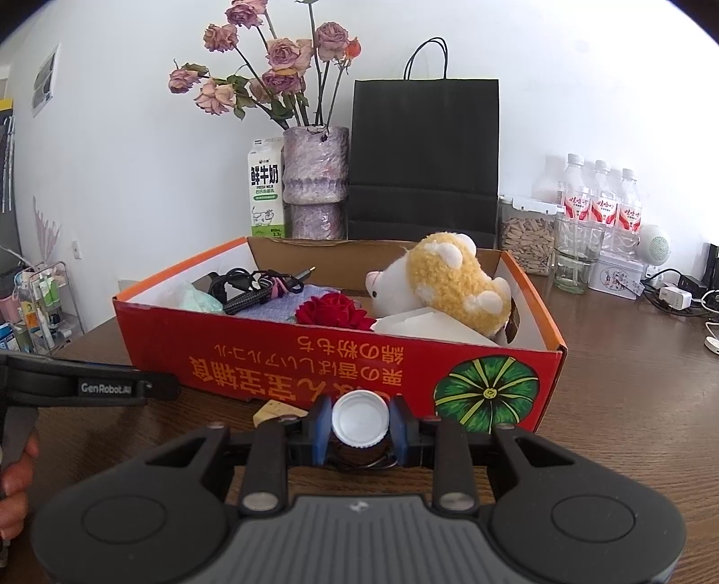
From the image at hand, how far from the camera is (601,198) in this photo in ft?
1.53

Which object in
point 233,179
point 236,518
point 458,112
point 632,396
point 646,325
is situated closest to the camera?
point 236,518

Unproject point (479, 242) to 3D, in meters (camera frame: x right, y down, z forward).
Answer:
(0.198, -0.136, 0.517)

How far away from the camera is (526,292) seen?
241 mm

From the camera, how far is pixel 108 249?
997 mm

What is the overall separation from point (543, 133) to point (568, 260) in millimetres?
266

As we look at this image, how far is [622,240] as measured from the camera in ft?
1.56

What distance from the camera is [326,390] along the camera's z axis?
198mm

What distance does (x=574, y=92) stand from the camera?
1.383 feet

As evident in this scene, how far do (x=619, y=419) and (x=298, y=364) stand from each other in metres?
0.24

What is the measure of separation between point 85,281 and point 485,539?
5.624 ft

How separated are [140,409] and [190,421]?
0.05 meters

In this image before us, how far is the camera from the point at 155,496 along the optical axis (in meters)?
0.05

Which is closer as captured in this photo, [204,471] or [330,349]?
[204,471]

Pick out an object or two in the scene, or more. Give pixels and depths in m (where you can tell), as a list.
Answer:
- wire ring [359,460]
- white cap [360,418]: 0.119 m

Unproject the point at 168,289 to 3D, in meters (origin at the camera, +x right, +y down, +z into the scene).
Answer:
(-0.186, -0.034, 0.286)

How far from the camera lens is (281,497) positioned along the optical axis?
0.188ft

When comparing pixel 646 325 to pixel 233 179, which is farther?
pixel 233 179
